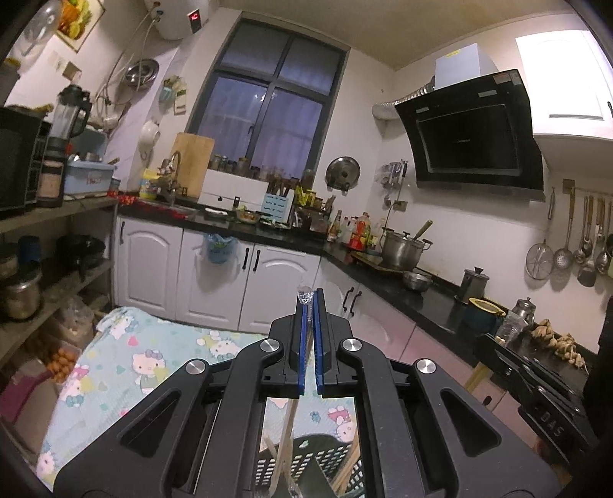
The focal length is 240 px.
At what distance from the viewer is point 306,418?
37.1cm

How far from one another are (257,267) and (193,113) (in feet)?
4.42

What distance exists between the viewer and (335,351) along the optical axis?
0.08 m

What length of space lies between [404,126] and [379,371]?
62.40 inches

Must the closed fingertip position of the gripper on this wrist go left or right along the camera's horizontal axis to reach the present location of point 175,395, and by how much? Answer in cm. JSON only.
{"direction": "left", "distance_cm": 3.9}

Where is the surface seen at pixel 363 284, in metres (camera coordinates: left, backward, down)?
(-0.248, -0.991, 0.174)

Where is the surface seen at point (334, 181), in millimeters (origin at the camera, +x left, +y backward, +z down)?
(-237, -1925, -523)

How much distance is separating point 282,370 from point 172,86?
6.322 ft

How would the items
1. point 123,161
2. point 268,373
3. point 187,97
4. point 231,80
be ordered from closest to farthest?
point 268,373 < point 123,161 < point 187,97 < point 231,80

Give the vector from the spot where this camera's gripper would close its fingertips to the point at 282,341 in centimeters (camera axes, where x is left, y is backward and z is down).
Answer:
(0.9, 4.8, 0.2)

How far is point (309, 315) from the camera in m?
0.10

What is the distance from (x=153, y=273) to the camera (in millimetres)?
1142

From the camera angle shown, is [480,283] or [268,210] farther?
[268,210]

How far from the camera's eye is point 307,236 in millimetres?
1738

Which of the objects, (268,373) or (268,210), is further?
(268,210)

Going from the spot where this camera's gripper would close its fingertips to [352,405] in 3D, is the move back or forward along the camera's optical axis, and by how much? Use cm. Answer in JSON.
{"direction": "forward", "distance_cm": 30.0}

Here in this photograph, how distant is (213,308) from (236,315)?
0.15 metres

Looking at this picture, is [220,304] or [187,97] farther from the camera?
[187,97]

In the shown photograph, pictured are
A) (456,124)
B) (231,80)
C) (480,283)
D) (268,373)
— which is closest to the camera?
(268,373)

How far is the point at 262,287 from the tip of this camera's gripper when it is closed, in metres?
1.28

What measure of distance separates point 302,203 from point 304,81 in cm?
119.2

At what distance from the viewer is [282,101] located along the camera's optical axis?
180.8cm

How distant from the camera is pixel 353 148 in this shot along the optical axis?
192.6cm

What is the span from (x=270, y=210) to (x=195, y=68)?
139.7 centimetres

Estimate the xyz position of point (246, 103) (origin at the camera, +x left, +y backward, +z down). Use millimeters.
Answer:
(515, -1737, -1209)

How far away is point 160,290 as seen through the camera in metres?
1.18

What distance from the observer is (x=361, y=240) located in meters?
1.64
